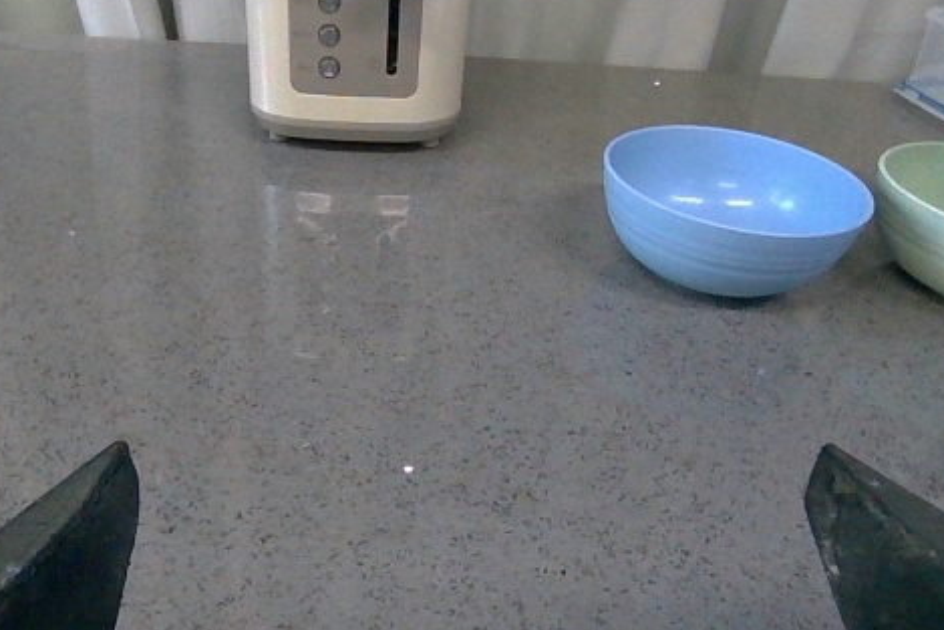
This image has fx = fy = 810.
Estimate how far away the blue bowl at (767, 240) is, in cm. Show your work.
Real size: about 11.4 cm
Opposite edges: (605, 182), (849, 243)
Apparent size = sqrt((849 - 605)^2 + (243 - 182)^2) = 252 px
Distance = focal length * real size / apparent size = 810 * 11.4 / 252 = 36.6 cm
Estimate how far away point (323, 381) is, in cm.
34.7
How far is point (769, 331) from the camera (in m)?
0.394
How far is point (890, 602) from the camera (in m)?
0.086
